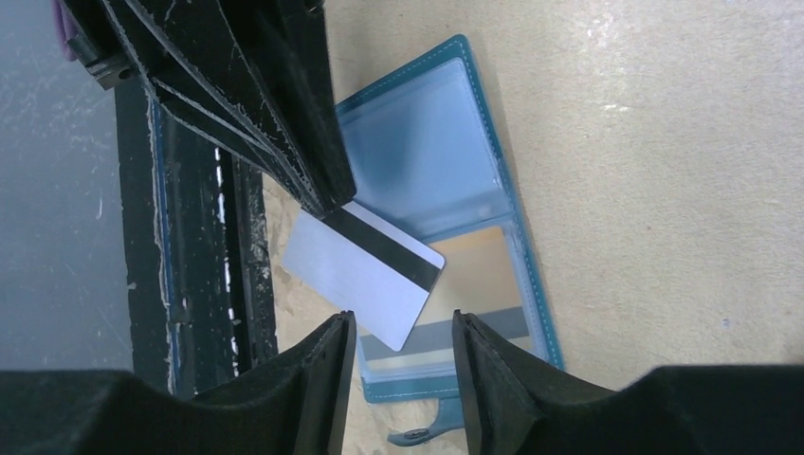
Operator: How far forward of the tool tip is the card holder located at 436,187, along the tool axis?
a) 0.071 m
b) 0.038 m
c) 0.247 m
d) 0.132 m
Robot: a
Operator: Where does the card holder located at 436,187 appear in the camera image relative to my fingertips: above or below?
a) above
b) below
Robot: a
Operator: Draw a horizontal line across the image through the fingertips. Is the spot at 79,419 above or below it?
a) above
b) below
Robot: b
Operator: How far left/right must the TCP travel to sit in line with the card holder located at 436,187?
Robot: 0.016 m right
